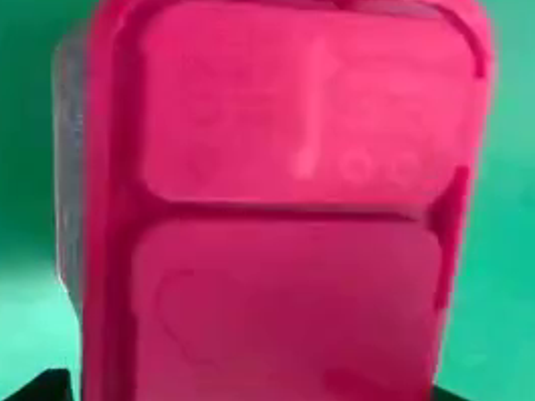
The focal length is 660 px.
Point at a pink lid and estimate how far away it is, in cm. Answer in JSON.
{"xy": [291, 73], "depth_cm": 7.1}
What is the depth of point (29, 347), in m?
0.164
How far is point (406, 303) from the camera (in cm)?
8.2
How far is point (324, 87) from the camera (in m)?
0.072
